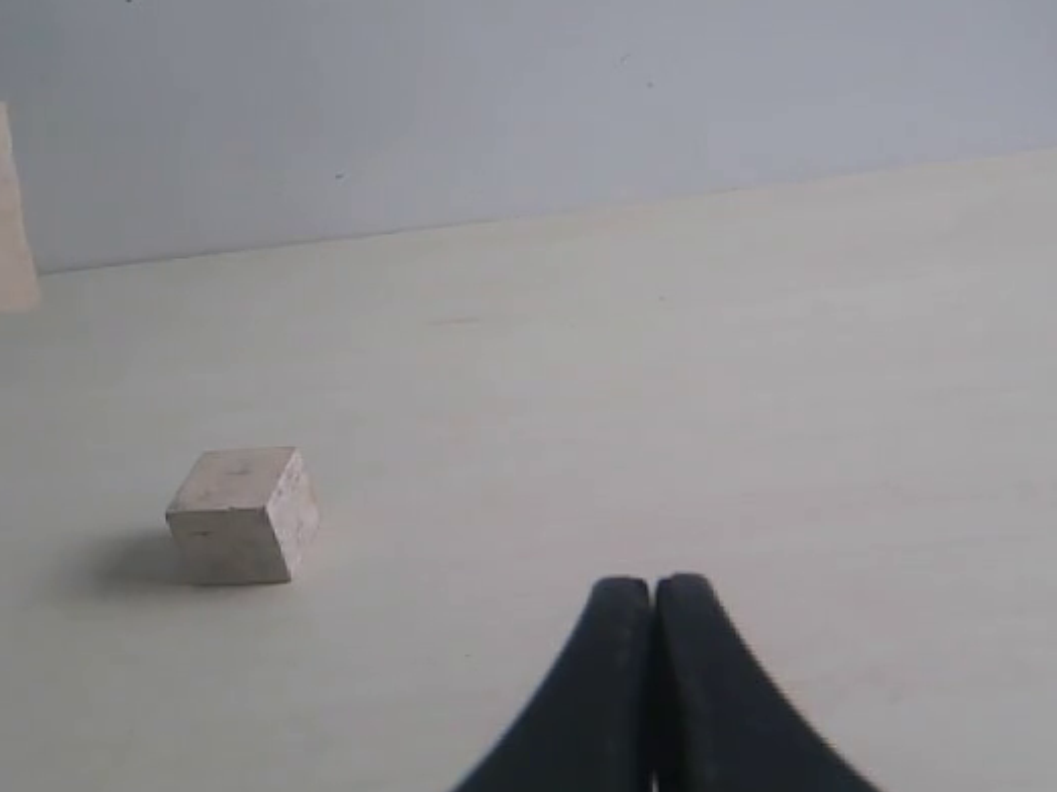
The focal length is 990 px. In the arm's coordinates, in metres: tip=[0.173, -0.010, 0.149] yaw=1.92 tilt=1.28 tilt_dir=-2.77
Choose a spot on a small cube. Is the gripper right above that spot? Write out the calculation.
Small cube: pixel (241, 518)
Where the gripper would land: below the picture
Offset right in the picture ≈ -0.159 m
Offset up in the picture ≈ 0.194 m
Picture right, in the arm's axes = (cos(yaw), sin(yaw)) = (cos(1.92), sin(1.92)) = (-0.342, 0.940)
Picture up, in the arm's axes = (-sin(yaw), cos(yaw)) = (-0.940, -0.342)
Move = offset right × picture right + offset up × picture up = -0.159 × (-0.342, 0.940) + 0.194 × (-0.940, -0.342) = (-0.128, -0.216) m
Target = tip + move = (0.173, -0.010) + (-0.128, -0.216) = (0.045, -0.226) m
Distance to move = √((-0.128)² + (-0.216)²) = 0.251 m
Lined up (within 0.02 m)? 0.251 ≥ 0.02, so no
